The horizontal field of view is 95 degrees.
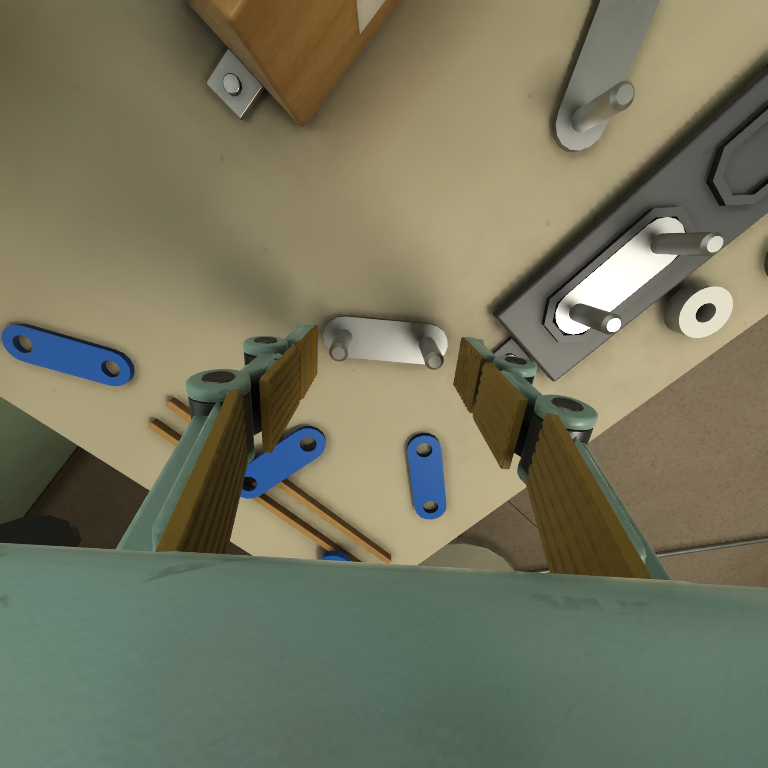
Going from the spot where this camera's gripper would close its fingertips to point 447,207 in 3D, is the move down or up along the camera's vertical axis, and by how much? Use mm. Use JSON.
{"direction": "up", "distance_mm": 104}

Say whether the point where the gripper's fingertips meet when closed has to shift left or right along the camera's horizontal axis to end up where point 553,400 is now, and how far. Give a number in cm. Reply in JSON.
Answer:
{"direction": "right", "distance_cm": 6.0}

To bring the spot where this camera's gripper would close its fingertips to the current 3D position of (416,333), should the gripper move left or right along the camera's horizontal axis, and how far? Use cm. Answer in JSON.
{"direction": "right", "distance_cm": 2.1}

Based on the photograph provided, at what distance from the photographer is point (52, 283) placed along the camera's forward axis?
23.9cm

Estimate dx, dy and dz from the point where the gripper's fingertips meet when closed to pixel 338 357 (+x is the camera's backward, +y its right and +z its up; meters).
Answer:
(-0.016, -0.031, 0.007)

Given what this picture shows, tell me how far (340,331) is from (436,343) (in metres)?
0.069

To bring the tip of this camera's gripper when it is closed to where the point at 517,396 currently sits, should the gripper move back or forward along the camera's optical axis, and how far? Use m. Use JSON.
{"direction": "back", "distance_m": 0.066}

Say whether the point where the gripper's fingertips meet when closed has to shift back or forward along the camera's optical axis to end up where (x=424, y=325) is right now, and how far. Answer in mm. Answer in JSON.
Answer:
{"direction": "forward", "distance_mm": 48}

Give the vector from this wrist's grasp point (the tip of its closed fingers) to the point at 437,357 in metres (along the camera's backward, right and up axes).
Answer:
(-0.016, 0.031, 0.007)

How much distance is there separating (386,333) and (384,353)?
0.049ft

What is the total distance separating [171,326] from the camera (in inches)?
9.88

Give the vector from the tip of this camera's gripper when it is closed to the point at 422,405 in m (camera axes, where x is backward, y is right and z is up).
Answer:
(-0.077, 0.028, -0.027)

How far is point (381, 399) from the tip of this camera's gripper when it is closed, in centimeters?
7.8

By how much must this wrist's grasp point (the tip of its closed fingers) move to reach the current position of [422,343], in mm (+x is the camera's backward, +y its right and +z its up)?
(-42, 24, 19)

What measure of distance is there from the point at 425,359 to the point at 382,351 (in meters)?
0.046

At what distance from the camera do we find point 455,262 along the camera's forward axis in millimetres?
236

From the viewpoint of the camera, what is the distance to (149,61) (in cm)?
19.4

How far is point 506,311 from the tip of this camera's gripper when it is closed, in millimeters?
98

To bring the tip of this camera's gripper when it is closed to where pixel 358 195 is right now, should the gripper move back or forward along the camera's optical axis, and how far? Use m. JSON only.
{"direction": "forward", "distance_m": 0.021}

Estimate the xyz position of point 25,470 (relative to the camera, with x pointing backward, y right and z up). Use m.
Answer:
(-0.934, -0.960, -0.232)
